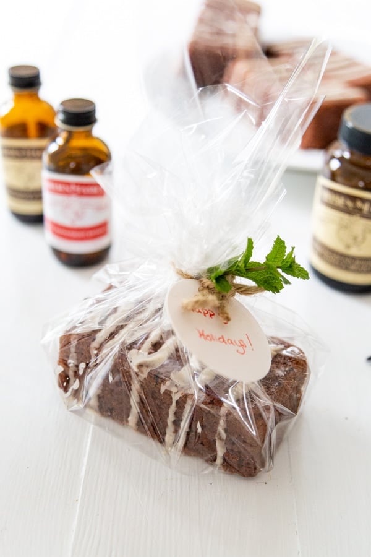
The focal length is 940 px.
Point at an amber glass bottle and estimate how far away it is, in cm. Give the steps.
Pixel: (75, 187)
Edge pixels: (73, 98), (78, 265)
Size in pixels = sqrt((78 - 73)^2 + (265 - 98)^2) = 167 px
True size ≈ 11.1 cm
Depth = focal length * true size / size in pixels = 940 * 11.1 / 167 = 62.5 cm
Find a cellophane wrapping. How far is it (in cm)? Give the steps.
Pixel: (191, 234)
Edge pixels: (161, 460), (232, 17)
Size in pixels = sqrt((232 - 161)^2 + (460 - 17)^2) = 449 px
True size ≈ 24.6 cm
Depth = focal length * true size / size in pixels = 940 * 24.6 / 449 = 51.5 cm
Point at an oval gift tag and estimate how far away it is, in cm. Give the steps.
Pixel: (219, 336)
Edge pixels: (167, 294), (266, 372)
Size in pixels = sqrt((266 - 167)^2 + (372 - 294)^2) = 126 px
True size ≈ 6.6 cm
Depth = focal length * true size / size in pixels = 940 * 6.6 / 126 = 49.2 cm
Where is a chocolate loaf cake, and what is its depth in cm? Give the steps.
Pixel: (179, 390)
Edge pixels: (60, 351), (285, 426)
Size in pixels = sqrt((285 - 60)^2 + (426 - 351)^2) = 237 px
True size ≈ 12.6 cm
Depth = focal length * true size / size in pixels = 940 * 12.6 / 237 = 50.0 cm
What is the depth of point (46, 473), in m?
0.499
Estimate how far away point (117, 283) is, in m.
0.549
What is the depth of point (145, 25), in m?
0.717
